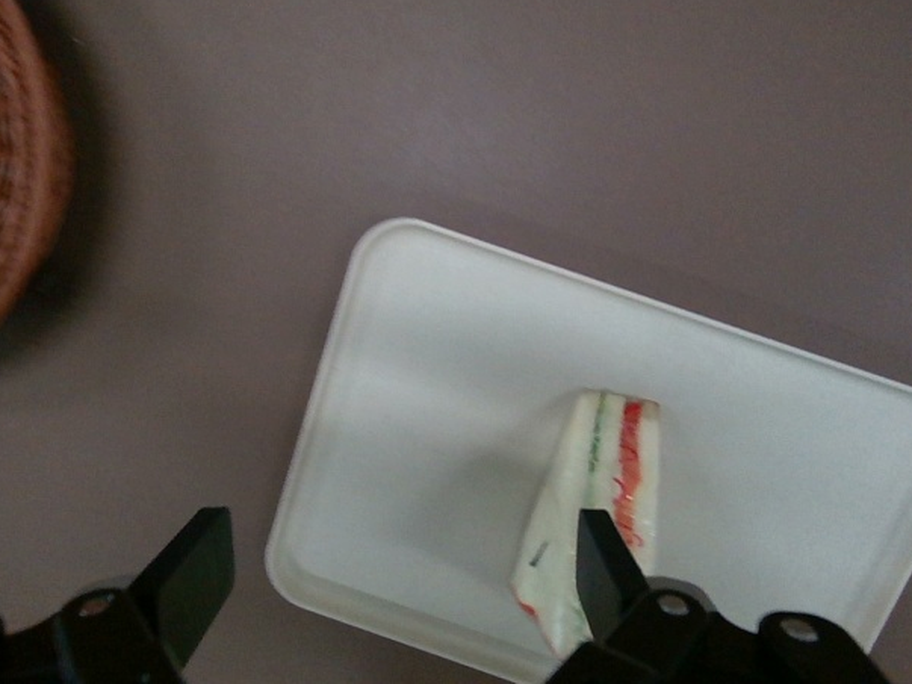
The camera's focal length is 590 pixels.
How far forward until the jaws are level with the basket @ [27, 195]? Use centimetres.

Along the tool axis, the basket sits beyond the tool tip by 16.0 cm.

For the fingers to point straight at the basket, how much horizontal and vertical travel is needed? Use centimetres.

In the plane normal to the approach direction, the tool must move to align with the basket by 20.9 cm left and 9.7 cm up.

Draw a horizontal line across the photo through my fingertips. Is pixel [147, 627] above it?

No.

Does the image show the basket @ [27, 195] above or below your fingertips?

The basket @ [27, 195] appears above the fingertips in the image.

